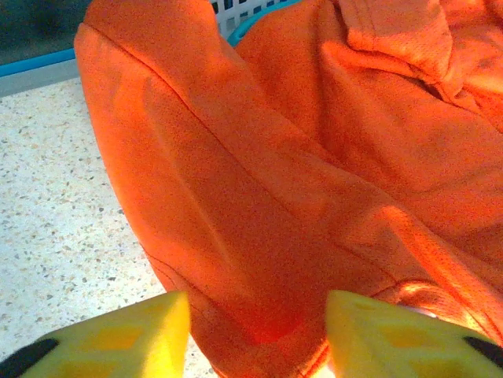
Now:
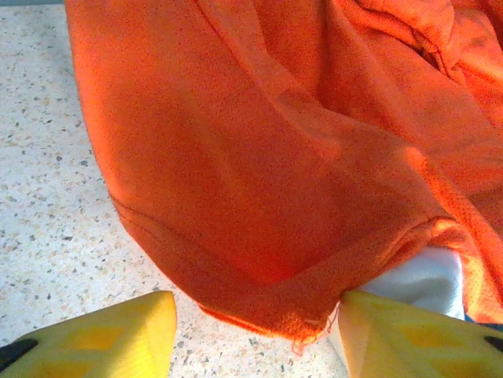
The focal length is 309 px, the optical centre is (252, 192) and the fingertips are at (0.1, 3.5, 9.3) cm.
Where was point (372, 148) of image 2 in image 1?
[352, 208]
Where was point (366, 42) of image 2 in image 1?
[359, 84]
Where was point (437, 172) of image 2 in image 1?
[418, 228]
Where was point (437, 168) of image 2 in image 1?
[418, 224]
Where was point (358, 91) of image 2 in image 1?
[354, 134]
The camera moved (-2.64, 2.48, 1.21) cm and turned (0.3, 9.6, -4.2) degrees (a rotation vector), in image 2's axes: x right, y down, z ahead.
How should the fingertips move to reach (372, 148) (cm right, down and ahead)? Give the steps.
Same point in image 1: (352, 208)
Lens distortion: small
Without the rotation = (352, 208) rotated by (-0.3, -9.6, 4.2) degrees = (296, 214)
Parallax in x = 296 − 372 = -76 px
Pixels from centre = 296 − 252 = 44 px
Depth = (focal length × move right − pixels from centre × move ahead) ÷ parallax = (309 × (-2.64) − 44 × 1.21) ÷ (-76) = (-815.76 − 53.24) ÷ (-76) = -869 ÷ (-76) = 11.4 cm
Right of the camera = (x − centre x) × depth ÷ focal length = (372 − 252) × 11.4 ÷ 309 = 4.4 cm
Down from the camera = (y − centre y) × depth ÷ focal length = (148 − 192) × 11.4 ÷ 309 = -1.6 cm
Offset = (right, down, depth) − fingertips = (4.4, -1.6, 11.4) − (0.1, 3.5, 9.3) = (4.3, -5.1, 2.1) cm
Would the fingertips close on that exact spot? no
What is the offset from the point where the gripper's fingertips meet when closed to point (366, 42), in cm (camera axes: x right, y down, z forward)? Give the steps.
Same point in image 1: (359, 84)
Lens distortion: small
Without the rotation = (359, 84) rotated by (-0.3, -9.6, 4.2) degrees = (311, 96)
Parallax in x = 311 − 366 = -55 px
Pixels from centre = 311 − 252 = 59 px
Depth = (focal length × move right − pixels from centre × move ahead) ÷ parallax = (309 × (-2.64) − 59 × 1.21) ÷ (-55) = (-815.76 − 71.39) ÷ (-55) = -887.15 ÷ (-55) = 16.1 cm
Right of the camera = (x − centre x) × depth ÷ focal length = (366 − 252) × 16.1 ÷ 309 = 5.9 cm
Down from the camera = (y − centre y) × depth ÷ focal length = (42 − 192) × 16.1 ÷ 309 = -7.8 cm
Offset = (right, down, depth) − fingertips = (5.9, -7.8, 16.1) − (0.1, 3.5, 9.3) = (5.8, -11.3, 6.8) cm
Would the fingertips close on that exact spot? no
